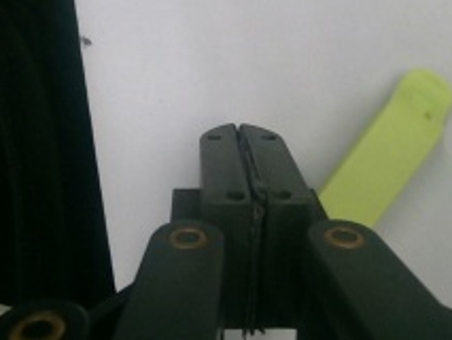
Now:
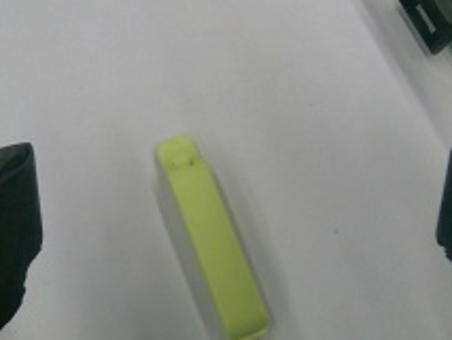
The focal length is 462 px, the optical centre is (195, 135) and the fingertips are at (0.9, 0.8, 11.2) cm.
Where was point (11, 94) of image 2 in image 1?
[166, 0]
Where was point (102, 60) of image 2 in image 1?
out of view
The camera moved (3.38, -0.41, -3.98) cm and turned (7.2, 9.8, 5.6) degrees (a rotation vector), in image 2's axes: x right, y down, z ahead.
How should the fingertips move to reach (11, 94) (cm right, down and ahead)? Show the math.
Match in image 1: (166, 0)
Lens distortion: small
With the camera's turn undone = (166, 0) rotated by (-7.2, -9.8, -5.6) degrees = (77, 66)
Parallax in x = 77 - 11 = 66 px
Pixels from centre = 77 - 195 = -118 px
Depth = (focal length * move right - pixels from centre * move ahead) / parallax = (462 * 3.38 - (-118) * (-3.98)) / 66 = (1561.56 - 469.64) / 66 = 1091.92 / 66 = 16.5 cm
Right of the camera = (x - centre x) * depth / focal length = (11 - 195) * 16.5 / 462 = -6.6 cm
Down from the camera = (y - centre y) * depth / focal length = (94 - 135) * 16.5 / 462 = -1.5 cm
Offset = (right, down, depth) - fingertips = (-6.6, -1.5, 16.5) - (0.9, 0.8, 11.2) = (-7.5, -2.3, 5.3) cm
Between the fingers? no
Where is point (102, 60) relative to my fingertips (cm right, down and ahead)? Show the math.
Match in image 1: out of view, so can't triangulate
Depth ~ 17.1 cm
Right of the camera = (x - centre x) * depth / focal length = (102 - 195) * 17.1 / 462 = -3.4 cm
Down from the camera = (y - centre y) * depth / focal length = (60 - 135) * 17.1 / 462 = -2.8 cm
Offset = (right, down, depth) - fingertips = (-3.4, -2.8, 17.1) - (0.9, 0.8, 11.2) = (-4.3, -3.6, 5.9) cm
Between the fingers? no
